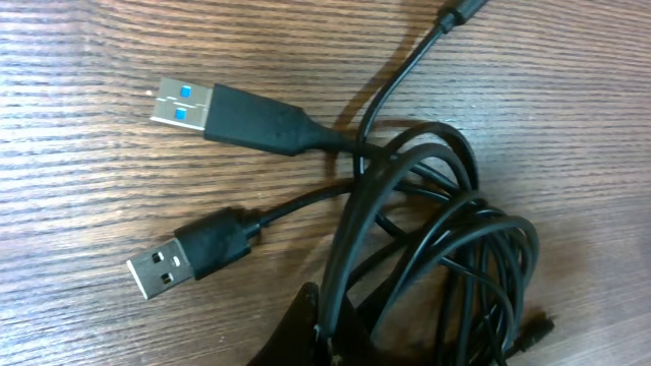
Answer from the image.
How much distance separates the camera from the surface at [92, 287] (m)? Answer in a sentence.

The distance from the camera to the surface at [92, 287] is 0.090 metres.

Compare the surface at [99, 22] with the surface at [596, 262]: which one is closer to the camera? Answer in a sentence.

Of the surface at [99, 22] and the surface at [596, 262], nearest the camera position is the surface at [99, 22].

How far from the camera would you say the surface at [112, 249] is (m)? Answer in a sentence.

From where the picture was taken, the surface at [112, 249] is about 0.090 metres away.

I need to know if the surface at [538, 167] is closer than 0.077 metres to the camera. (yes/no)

no

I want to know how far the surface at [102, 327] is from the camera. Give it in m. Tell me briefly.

The surface at [102, 327] sits 0.093 metres from the camera.

